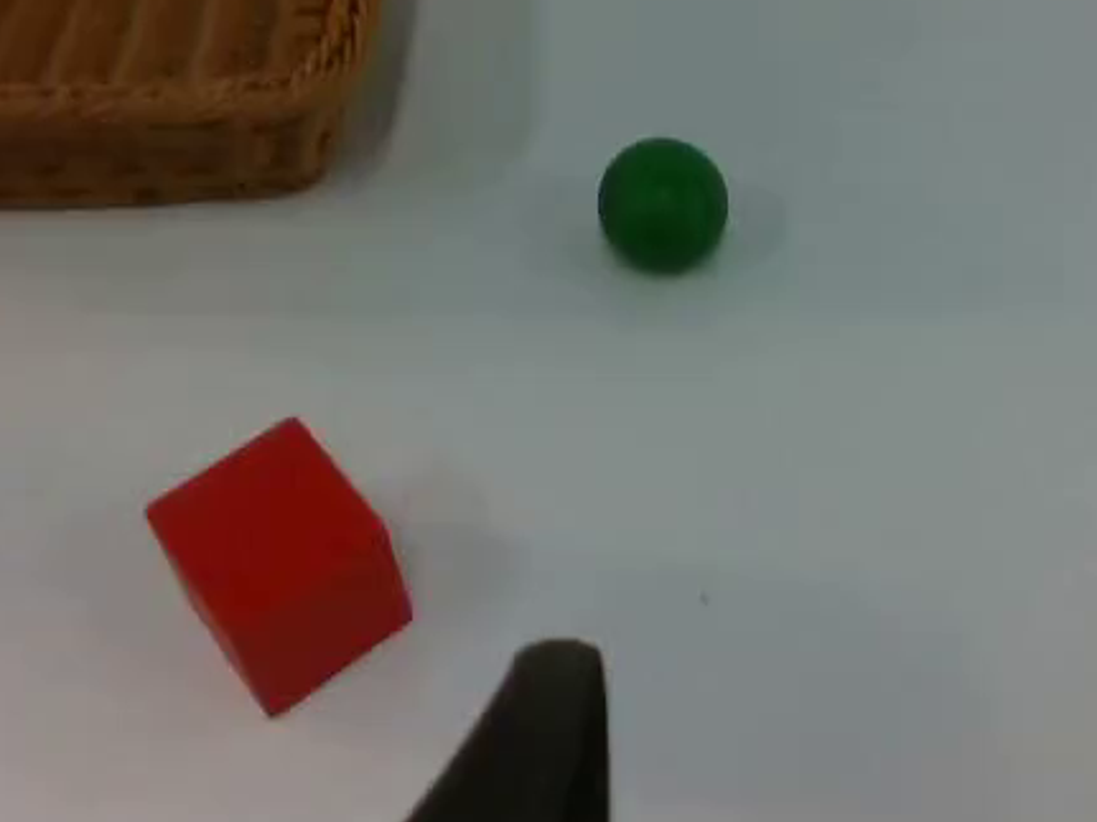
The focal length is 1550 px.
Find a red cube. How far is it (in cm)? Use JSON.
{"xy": [278, 558], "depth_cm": 40.4}
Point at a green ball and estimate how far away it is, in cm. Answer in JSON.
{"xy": [660, 202], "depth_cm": 50.3}
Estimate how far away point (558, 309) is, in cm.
52.1
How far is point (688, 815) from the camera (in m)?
0.408
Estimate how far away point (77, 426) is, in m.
0.492
